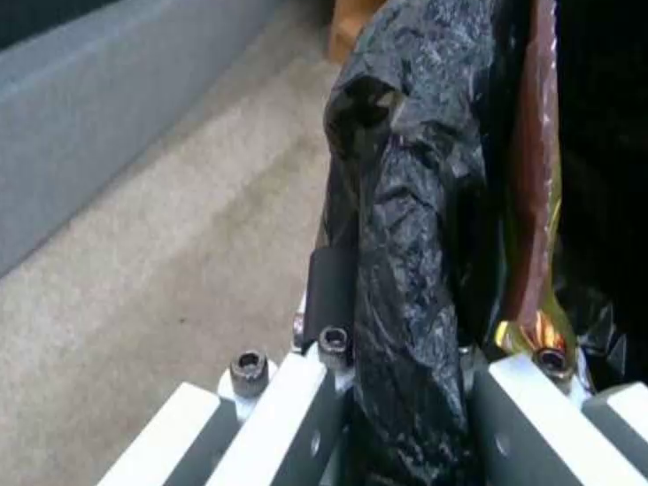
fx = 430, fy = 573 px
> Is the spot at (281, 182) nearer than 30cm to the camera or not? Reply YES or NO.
NO
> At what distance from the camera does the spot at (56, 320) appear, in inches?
Close to 20.5in.
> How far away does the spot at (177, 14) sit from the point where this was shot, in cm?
Somewhere near 63.1cm.
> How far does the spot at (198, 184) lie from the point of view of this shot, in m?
Somewhere near 0.676m.
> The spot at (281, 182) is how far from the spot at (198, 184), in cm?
About 13.0cm, straight-line.
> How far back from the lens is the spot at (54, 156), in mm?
528mm or so.
